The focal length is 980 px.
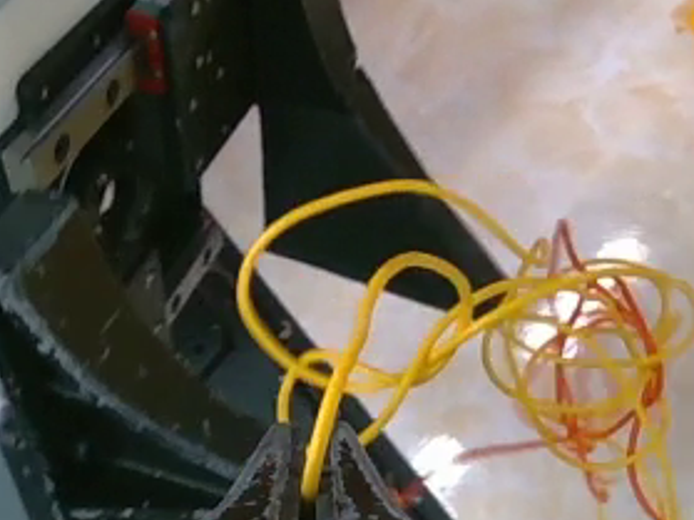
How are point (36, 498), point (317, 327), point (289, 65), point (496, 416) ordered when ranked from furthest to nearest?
point (317, 327) > point (496, 416) > point (289, 65) > point (36, 498)

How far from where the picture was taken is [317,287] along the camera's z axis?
1.542 feet

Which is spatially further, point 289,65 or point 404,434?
point 404,434

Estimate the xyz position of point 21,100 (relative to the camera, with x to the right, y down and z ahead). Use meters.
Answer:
(-0.060, -0.029, 0.180)

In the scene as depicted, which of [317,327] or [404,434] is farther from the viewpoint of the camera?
[317,327]

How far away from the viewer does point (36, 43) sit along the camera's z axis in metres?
0.178

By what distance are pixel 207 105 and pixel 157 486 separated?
0.089m

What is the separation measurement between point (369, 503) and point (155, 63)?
0.131m

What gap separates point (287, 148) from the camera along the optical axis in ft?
0.881

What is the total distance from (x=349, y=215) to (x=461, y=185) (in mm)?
174

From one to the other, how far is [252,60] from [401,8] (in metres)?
0.256

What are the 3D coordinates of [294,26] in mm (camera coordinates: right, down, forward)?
(-13, -57, 241)

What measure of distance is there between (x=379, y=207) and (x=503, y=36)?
213mm

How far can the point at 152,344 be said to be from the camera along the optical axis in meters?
0.185

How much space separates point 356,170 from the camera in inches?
10.37

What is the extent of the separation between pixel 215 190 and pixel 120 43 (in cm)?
32.8

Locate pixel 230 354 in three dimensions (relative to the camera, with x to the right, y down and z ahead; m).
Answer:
(-0.058, 0.047, 0.481)

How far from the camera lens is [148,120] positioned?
221mm

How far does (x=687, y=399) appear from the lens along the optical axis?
1.164 feet

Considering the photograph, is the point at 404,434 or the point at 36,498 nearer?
the point at 36,498

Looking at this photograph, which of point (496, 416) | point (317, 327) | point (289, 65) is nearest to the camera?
point (289, 65)

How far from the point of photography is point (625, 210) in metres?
0.391

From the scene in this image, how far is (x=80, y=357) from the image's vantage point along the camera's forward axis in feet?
0.550
